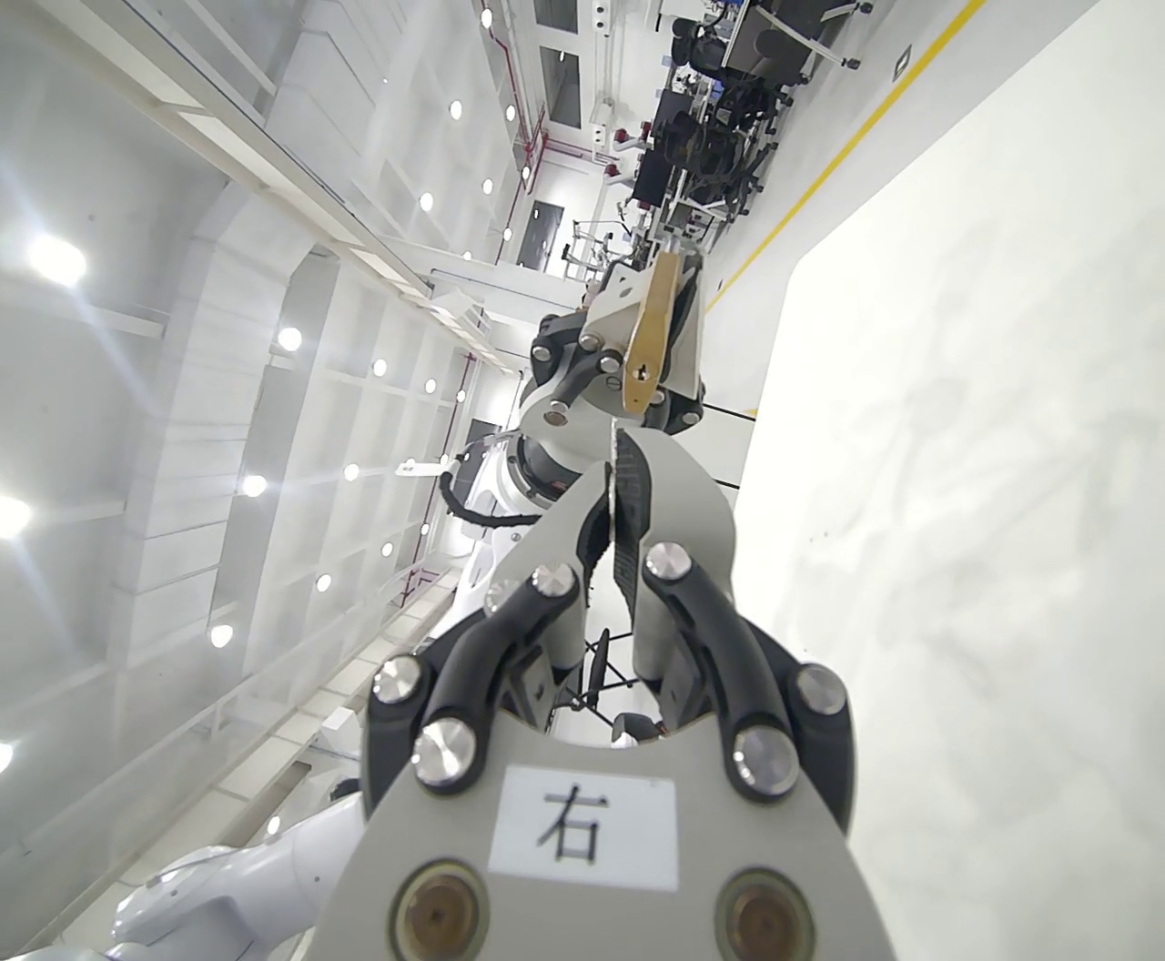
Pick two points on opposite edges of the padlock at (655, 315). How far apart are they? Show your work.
Actual size ≈ 5.7 cm
Opposite edges: (631, 412), (671, 251)
Size in pixels = √((671 - 631)² + (412 - 251)²) = 166 px
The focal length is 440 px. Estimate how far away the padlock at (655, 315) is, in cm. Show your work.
Distance = focal length × actual size / size in pixels = 440 × 5.7 / 166 = 15.1 cm
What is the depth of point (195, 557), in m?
3.63
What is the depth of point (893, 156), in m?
1.79
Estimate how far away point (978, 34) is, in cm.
134.6
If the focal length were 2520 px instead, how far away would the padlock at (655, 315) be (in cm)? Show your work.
Distance = focal length × actual size / size in pixels = 2520 × 5.7 / 166 = 86.5 cm
